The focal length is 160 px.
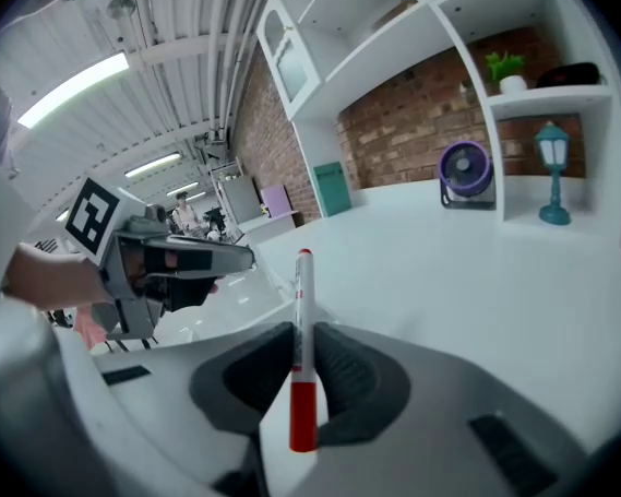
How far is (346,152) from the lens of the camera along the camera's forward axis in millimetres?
871

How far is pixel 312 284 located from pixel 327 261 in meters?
0.23

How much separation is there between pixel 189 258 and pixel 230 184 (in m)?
2.85

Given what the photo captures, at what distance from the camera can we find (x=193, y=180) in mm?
3770

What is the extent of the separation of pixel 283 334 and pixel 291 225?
1.63m

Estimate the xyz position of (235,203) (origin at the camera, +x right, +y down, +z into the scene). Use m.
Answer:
(-1.260, -0.743, 2.548)

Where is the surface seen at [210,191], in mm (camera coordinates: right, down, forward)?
(-2828, -1584, 4051)

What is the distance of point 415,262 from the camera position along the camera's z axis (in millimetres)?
252

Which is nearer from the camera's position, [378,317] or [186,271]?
[186,271]

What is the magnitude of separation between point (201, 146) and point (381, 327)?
4.37m

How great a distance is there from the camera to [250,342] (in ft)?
0.25

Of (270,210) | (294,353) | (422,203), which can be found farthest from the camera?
(270,210)

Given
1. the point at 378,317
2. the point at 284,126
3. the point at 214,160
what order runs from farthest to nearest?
1. the point at 214,160
2. the point at 284,126
3. the point at 378,317

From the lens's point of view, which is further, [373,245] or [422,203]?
[422,203]

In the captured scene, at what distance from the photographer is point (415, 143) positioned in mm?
545

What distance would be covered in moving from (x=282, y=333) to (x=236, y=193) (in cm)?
289.2

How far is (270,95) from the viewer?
1.16 metres

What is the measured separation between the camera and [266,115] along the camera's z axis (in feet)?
4.52

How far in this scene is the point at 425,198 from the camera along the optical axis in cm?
55.2

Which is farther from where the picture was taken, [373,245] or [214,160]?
[214,160]

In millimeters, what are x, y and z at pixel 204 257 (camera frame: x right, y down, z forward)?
(-98, 9, 137)

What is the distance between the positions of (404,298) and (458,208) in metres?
0.42

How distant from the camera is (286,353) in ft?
0.33
